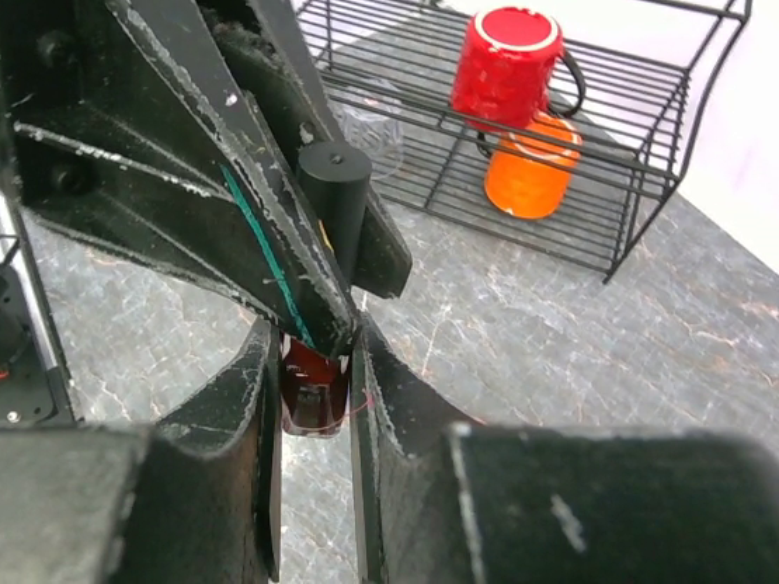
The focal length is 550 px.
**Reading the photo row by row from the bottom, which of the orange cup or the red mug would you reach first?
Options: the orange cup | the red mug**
the orange cup

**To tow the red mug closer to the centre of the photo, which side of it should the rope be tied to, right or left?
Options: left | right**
left

